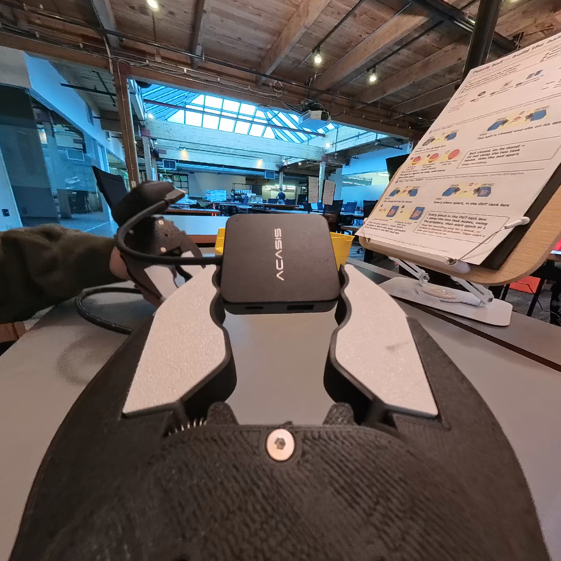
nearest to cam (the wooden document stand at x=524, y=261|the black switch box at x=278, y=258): the black switch box
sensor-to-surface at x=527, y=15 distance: 297.9 cm
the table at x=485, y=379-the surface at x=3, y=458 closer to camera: the surface at x=3, y=458
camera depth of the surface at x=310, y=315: 38.5 cm
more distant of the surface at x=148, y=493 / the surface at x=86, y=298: the surface at x=86, y=298
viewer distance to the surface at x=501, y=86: 43.3 cm
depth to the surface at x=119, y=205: 27.5 cm
